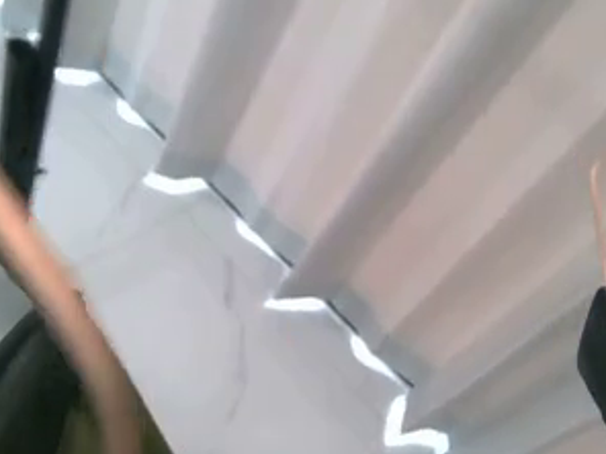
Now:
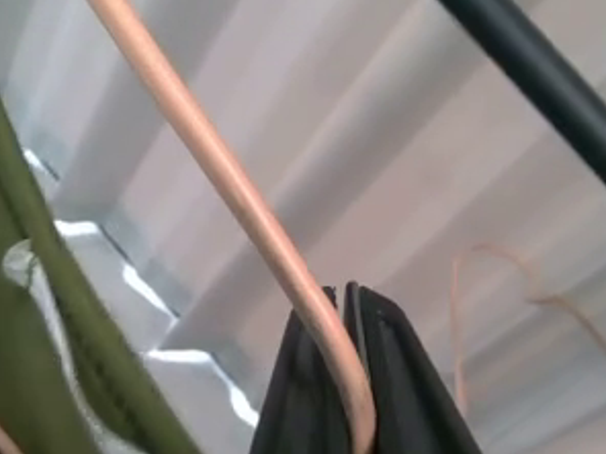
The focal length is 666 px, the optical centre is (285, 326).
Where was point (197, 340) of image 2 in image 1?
[311, 287]
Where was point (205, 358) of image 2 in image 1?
[321, 305]
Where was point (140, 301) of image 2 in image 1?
[253, 253]
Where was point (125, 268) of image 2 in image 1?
[237, 222]
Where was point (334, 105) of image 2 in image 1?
[444, 25]
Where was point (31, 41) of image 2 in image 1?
[129, 2]
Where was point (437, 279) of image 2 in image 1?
[566, 204]
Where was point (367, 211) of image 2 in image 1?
[485, 138]
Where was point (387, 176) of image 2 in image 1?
[506, 97]
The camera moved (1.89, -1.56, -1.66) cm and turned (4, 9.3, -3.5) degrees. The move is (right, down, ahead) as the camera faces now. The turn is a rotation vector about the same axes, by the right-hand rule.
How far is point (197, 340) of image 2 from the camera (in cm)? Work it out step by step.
In image 1: (311, 287)
Lens distortion: small
Without the rotation = (311, 287) rotated by (-4, -9.3, 3.5) degrees = (203, 332)
Parallax in y = 332 − 340 = -8 px, too small to triangulate
Depth ≈ 152.2 cm
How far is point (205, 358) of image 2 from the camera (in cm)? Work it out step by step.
In image 1: (321, 305)
Lens distortion: small
Without the rotation = (321, 305) rotated by (-4, -9.3, 3.5) degrees = (212, 351)
Parallax in x = 212 − 205 = 7 px, too small to triangulate
Depth ≈ 156.4 cm
